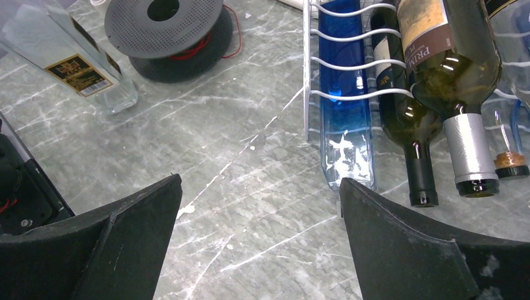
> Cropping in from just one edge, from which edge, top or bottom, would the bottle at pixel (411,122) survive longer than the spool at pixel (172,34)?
top
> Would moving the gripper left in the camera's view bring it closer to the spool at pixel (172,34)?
yes
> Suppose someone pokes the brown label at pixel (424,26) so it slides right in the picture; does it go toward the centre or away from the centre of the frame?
away from the centre
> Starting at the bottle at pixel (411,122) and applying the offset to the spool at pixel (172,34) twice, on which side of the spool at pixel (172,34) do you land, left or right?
left
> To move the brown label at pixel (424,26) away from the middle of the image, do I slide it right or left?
right
